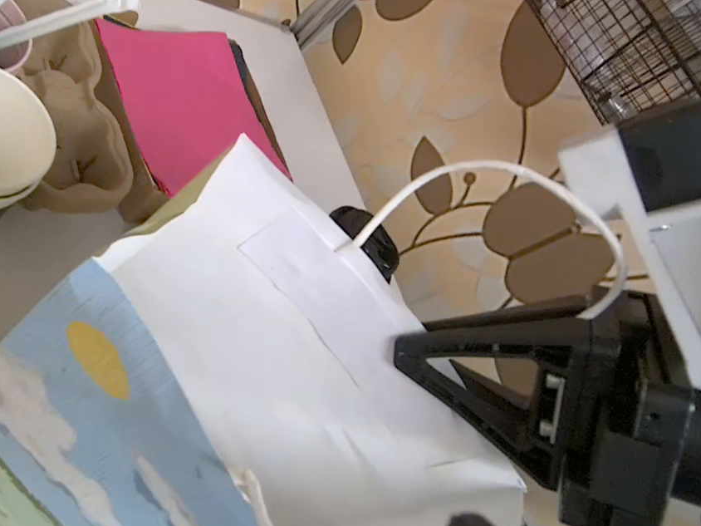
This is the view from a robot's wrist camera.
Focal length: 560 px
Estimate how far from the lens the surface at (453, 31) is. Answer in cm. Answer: about 86.6cm
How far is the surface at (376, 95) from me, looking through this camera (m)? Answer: about 0.938m
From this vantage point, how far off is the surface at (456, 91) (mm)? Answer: about 868mm
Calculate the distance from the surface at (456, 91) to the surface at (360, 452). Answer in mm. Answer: about 671mm
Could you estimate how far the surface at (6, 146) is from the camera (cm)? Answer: about 30.3cm
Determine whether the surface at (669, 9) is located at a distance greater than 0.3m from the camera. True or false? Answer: true
